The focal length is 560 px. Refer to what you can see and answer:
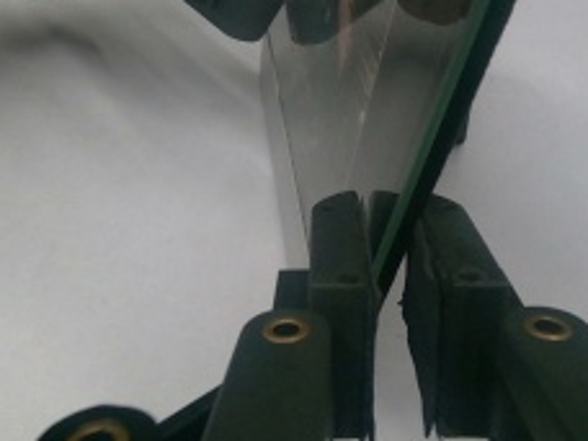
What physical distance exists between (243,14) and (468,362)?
16.1 cm

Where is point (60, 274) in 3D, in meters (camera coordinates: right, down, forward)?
(-0.078, 0.018, 0.196)

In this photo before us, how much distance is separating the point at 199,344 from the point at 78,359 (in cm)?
3.7

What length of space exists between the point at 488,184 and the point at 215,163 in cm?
10.4

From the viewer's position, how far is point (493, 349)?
7.3 centimetres

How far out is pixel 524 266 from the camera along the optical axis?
0.582 feet

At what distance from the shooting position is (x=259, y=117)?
23.7 cm

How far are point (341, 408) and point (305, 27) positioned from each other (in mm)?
130

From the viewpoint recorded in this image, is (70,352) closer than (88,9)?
Yes

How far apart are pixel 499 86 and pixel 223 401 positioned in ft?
0.697

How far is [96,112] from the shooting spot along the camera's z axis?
0.249 m

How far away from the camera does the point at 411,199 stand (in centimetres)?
8.2

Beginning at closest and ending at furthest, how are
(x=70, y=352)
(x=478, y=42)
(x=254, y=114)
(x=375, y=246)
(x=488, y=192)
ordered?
(x=478, y=42)
(x=375, y=246)
(x=70, y=352)
(x=488, y=192)
(x=254, y=114)

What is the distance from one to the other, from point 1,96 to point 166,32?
8.2cm

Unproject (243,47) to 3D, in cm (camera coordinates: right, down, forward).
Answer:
(-2.4, -8.4, 27.0)

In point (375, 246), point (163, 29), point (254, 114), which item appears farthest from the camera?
point (163, 29)

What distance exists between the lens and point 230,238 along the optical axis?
0.198m

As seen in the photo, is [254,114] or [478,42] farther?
[254,114]

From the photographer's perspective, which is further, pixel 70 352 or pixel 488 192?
pixel 488 192

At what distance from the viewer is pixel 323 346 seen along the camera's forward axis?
0.068m

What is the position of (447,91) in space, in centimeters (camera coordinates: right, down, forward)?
(1.9, -1.6, 6.9)

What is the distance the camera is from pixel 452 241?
0.279ft

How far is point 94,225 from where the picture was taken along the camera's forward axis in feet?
0.682
